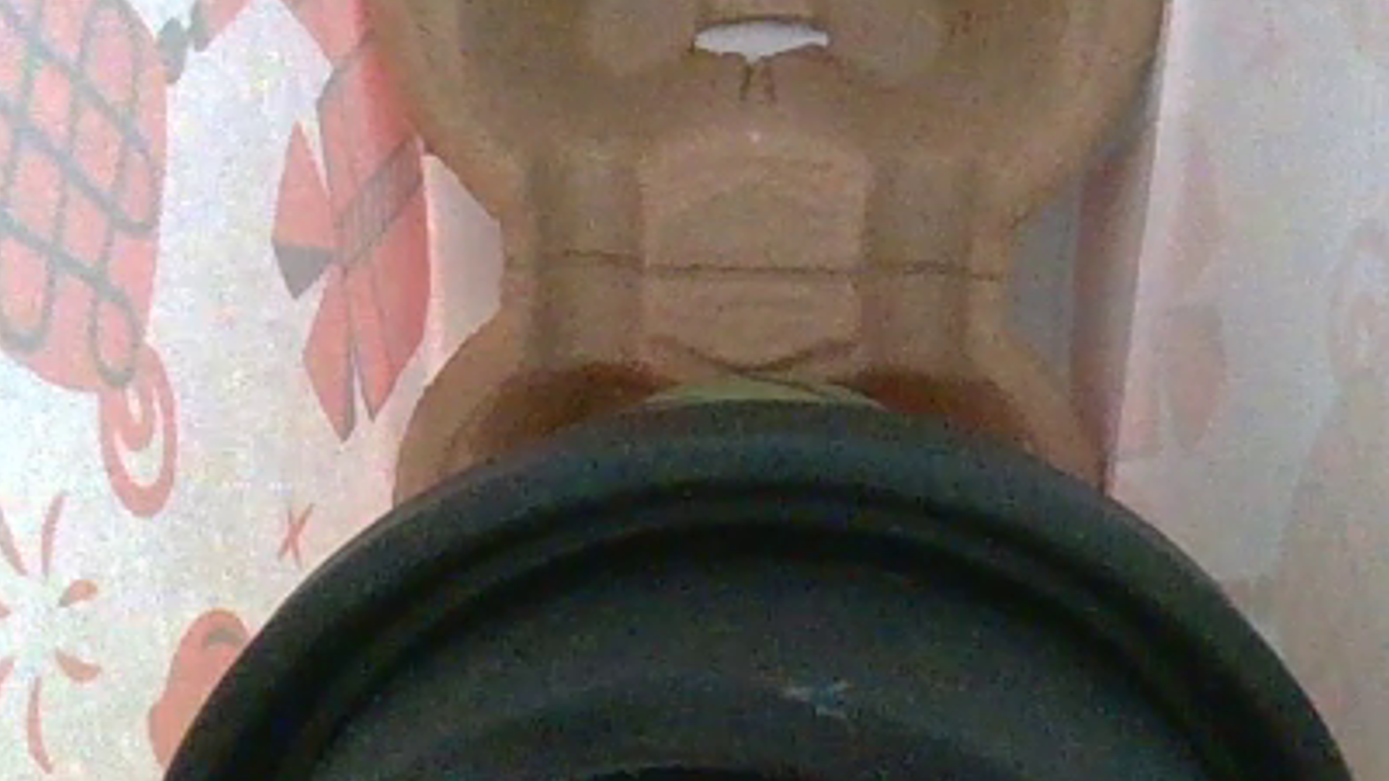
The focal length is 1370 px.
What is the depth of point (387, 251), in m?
0.199
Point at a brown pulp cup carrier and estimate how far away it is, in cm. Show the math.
Position in the image: (800, 216)
Edges: (421, 121), (1105, 121)
Size in pixels = 1105 - 421 = 684 px
Physical size ~ 9.4 cm
Distance from the camera = focal length * physical size / size in pixels = 1370 * 9.4 / 684 = 18.8 cm
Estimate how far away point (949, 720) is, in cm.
7.0
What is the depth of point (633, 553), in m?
0.083
